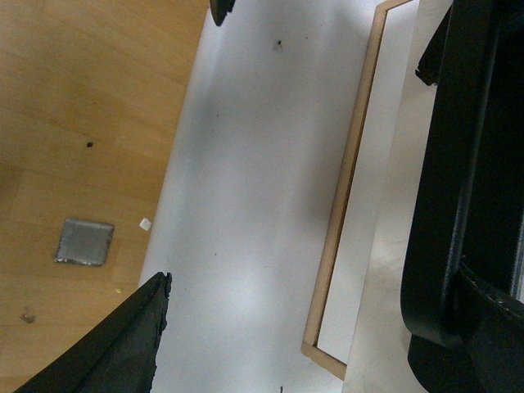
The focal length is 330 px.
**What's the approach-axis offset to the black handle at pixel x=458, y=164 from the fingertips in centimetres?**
0.8

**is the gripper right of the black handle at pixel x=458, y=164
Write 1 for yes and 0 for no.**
0

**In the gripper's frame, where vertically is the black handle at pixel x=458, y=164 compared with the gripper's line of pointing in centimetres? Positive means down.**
-3.3

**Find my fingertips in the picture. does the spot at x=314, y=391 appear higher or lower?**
lower

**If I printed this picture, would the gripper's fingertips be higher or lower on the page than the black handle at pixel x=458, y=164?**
lower

